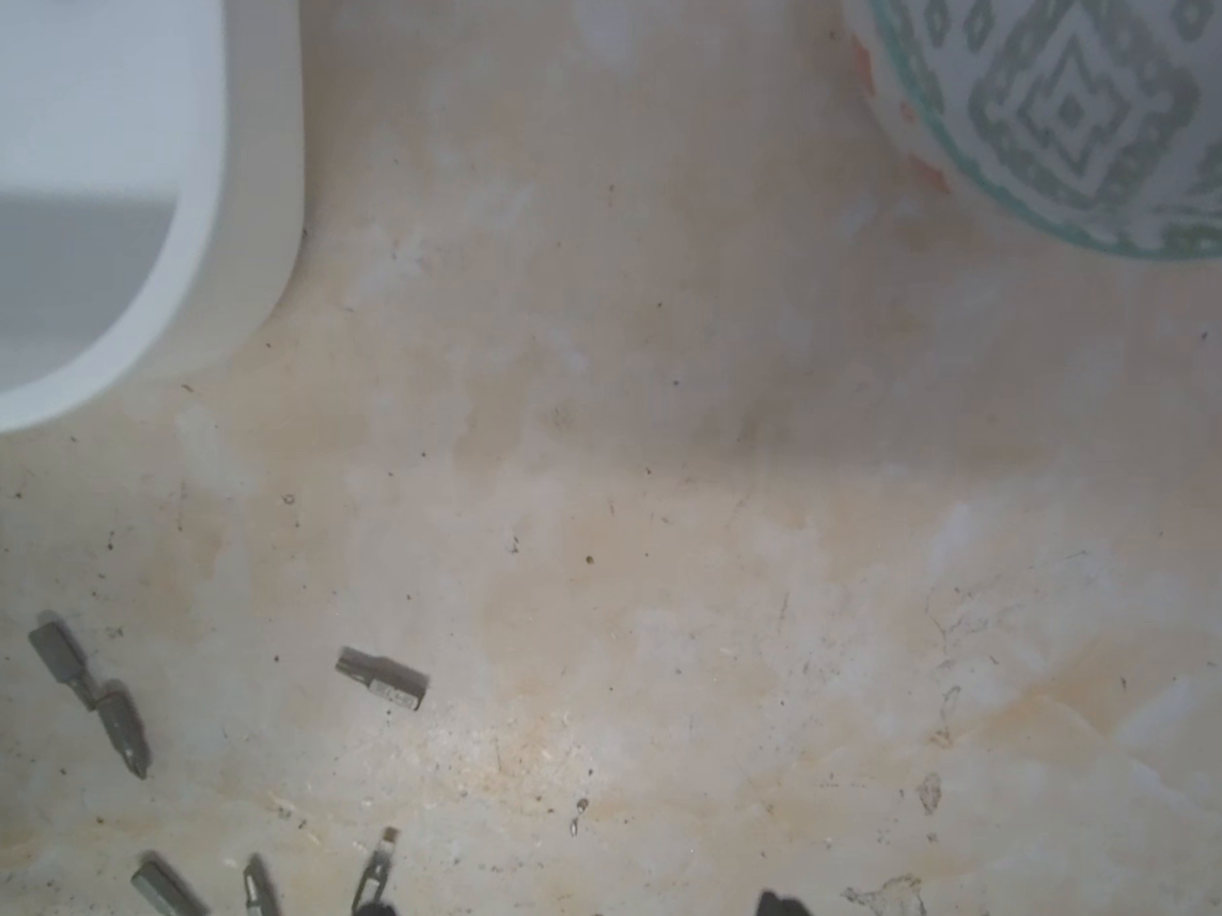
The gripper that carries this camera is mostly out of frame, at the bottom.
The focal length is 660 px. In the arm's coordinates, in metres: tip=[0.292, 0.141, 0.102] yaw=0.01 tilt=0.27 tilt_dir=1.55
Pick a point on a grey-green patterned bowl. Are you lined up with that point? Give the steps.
Grey-green patterned bowl: at (1179, 80)
Where the gripper would land: (583, 656)
Error right in the picture ≈ 0.125 m
Error up in the picture ≈ 0.130 m
Picture right, in the arm's axes = (cos(yaw), sin(yaw)) = (cos(0.01), sin(0.01)) = (1.000, 0.010)
Picture up, in the arm's axes = (-sin(yaw), cos(yaw)) = (-0.010, 1.000)
Move = error right × picture right + error up × picture up = 0.125 × (1.000, 0.010) + 0.130 × (-0.010, 1.000) = (0.124, 0.131) m
Goal = tip + move = (0.292, 0.141) + (0.124, 0.131) = (0.416, 0.272) m
Distance to move = √(0.124² + 0.131²) = 0.180 m
Lined up (within 0.02 m)? 0.180 ≥ 0.02, so no
